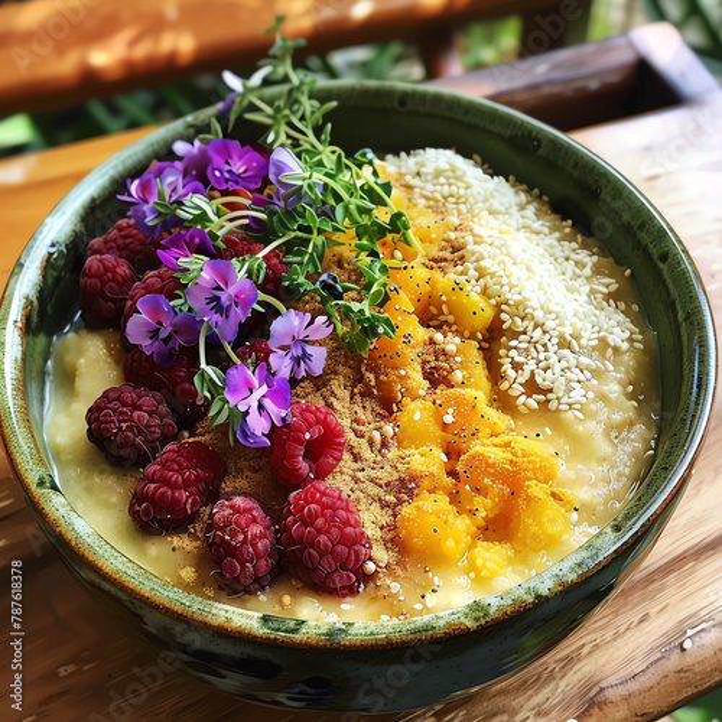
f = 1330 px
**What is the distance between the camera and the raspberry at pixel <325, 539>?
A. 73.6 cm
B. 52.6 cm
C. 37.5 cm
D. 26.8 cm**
D

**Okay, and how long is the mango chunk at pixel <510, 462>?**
2.1 cm.

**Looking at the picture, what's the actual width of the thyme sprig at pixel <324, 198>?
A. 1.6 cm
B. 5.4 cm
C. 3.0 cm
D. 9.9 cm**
C

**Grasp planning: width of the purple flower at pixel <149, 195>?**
1.6 cm.

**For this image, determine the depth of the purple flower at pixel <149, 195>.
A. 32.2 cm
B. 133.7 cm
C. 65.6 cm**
A

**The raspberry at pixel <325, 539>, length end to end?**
2.4 cm.

